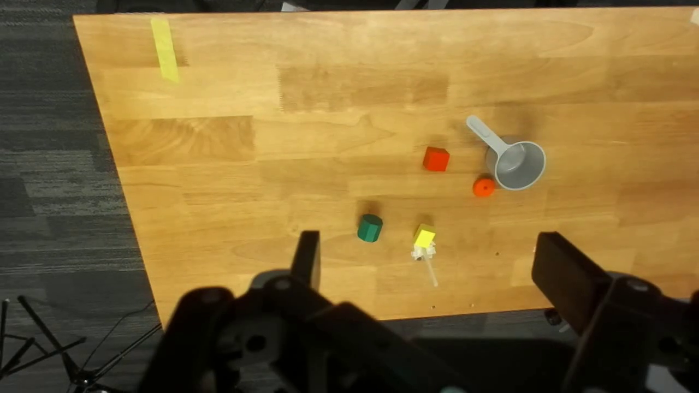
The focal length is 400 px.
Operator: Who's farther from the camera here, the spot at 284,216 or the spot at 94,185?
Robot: the spot at 94,185
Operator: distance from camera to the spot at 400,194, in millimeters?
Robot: 727 mm
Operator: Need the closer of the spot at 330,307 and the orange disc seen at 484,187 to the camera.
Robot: the spot at 330,307
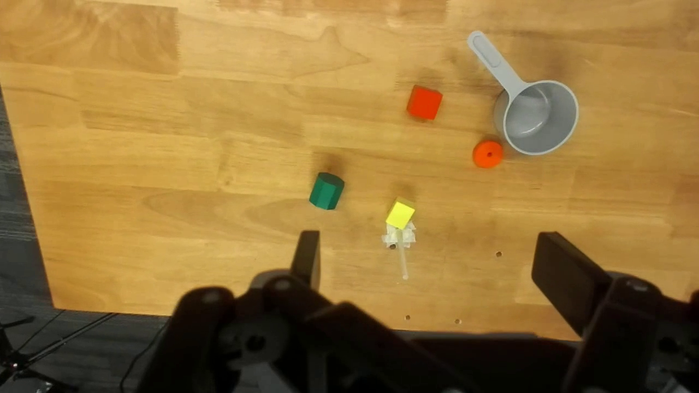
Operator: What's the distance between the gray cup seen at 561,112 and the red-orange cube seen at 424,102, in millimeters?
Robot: 168 mm
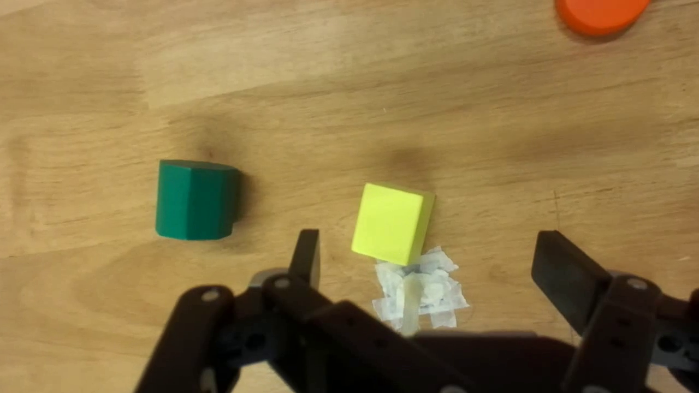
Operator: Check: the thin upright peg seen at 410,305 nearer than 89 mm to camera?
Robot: nope
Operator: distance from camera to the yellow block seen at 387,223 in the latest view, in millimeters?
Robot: 185 mm
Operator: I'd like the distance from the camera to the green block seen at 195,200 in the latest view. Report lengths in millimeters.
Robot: 199 mm
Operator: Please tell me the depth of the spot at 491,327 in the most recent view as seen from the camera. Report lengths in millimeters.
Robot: 210 mm
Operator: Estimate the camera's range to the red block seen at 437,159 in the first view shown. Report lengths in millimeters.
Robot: 673 mm
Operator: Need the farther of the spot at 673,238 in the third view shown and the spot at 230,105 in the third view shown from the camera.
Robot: the spot at 230,105 in the third view shown
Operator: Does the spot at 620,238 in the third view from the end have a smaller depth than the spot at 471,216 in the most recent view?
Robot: nope
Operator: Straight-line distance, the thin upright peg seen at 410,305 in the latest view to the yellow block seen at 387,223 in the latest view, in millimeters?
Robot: 54 mm
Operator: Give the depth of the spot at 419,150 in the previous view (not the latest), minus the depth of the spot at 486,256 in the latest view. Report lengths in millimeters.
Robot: 331 mm
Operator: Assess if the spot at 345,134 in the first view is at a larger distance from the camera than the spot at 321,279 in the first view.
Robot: nope
